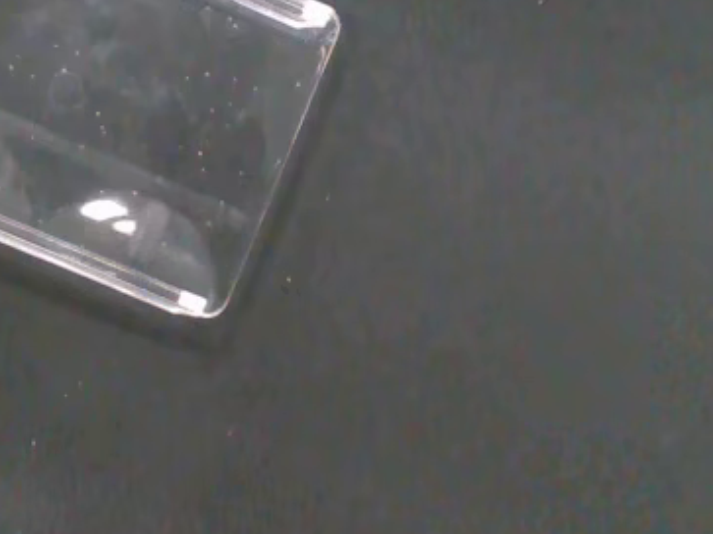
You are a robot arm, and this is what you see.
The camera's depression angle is 72 degrees.
